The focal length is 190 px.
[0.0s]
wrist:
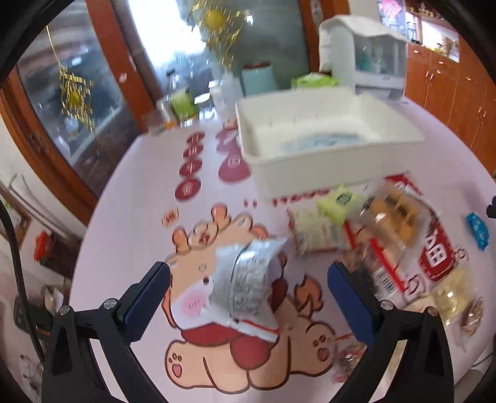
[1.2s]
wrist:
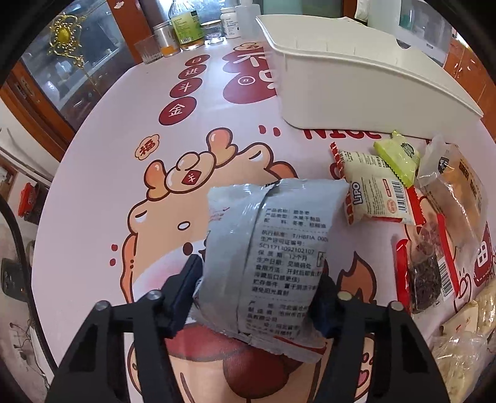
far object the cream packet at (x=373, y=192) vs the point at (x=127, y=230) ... point at (x=127, y=230)
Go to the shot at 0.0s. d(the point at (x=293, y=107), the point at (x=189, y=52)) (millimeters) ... 419
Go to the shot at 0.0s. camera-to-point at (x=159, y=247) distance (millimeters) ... 282
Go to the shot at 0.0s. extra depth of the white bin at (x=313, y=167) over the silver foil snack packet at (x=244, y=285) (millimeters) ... 69
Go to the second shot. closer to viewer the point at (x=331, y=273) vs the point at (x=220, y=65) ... point at (x=331, y=273)
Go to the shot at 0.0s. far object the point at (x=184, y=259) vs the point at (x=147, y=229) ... point at (x=147, y=229)
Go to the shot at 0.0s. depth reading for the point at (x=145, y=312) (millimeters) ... 72
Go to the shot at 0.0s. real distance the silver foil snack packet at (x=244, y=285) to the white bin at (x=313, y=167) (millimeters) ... 171
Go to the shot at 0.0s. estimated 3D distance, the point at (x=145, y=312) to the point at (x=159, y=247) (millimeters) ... 230
